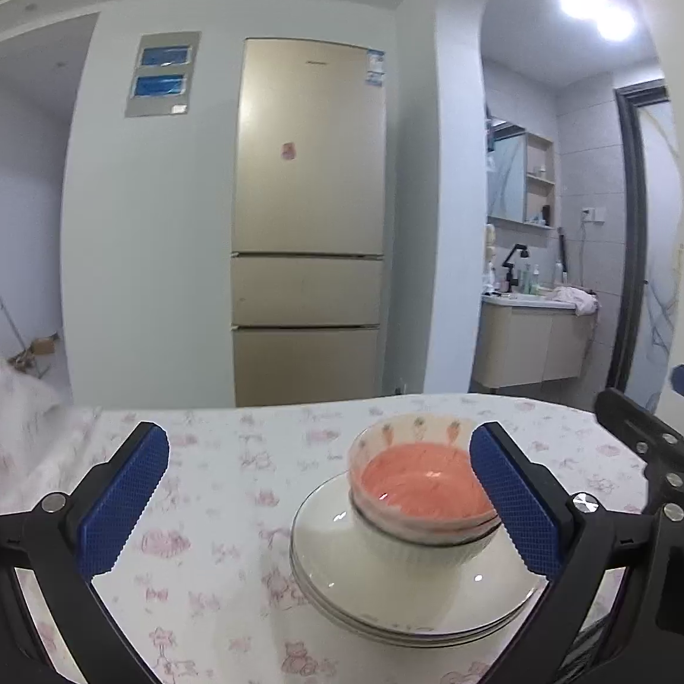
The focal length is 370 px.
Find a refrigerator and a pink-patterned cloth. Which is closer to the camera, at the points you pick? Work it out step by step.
Refrigerator: pixel (312, 117), depth ~ 112.1 cm
Pink-patterned cloth: pixel (202, 592), depth ~ 21.6 cm
Comparison: 21.6 < 112.1
Answer: pink-patterned cloth
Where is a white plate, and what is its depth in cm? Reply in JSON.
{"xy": [341, 557], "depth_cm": 24.4}
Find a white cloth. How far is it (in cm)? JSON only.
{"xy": [585, 305], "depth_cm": 157.4}
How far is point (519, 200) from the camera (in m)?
1.86
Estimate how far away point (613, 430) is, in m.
0.12
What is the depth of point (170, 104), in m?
1.45
